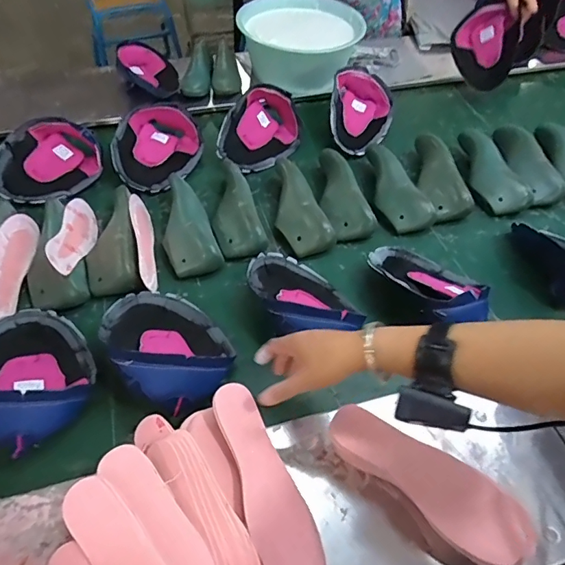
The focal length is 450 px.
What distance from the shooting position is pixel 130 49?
3.587 feet

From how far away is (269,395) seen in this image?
515 mm

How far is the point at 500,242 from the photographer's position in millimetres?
859

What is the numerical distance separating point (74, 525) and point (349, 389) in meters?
0.372

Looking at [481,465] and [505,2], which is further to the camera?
[505,2]

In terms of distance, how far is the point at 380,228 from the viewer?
0.867 metres

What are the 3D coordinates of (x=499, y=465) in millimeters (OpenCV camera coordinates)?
(279, 235, 578)

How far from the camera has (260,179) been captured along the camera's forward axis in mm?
959

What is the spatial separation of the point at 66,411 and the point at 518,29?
1.296 meters

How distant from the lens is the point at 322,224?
81.3 centimetres

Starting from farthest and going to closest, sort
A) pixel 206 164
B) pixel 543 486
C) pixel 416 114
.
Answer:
1. pixel 416 114
2. pixel 206 164
3. pixel 543 486

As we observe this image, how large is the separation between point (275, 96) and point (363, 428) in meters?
0.770

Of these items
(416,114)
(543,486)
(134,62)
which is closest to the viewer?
(543,486)

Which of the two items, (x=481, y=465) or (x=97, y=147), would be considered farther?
(x=97, y=147)

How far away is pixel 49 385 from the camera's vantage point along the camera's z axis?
60.8 centimetres

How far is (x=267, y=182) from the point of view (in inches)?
37.48

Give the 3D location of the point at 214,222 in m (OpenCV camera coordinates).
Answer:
(-0.126, -0.111, 0.832)

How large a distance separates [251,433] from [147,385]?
0.483 feet

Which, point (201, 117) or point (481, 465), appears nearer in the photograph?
point (481, 465)

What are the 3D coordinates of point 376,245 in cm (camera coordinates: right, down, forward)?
(17.7, -7.1, 85.1)

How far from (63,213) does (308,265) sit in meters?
0.436

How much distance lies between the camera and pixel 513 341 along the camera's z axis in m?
0.385

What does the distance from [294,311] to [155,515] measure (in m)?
0.302
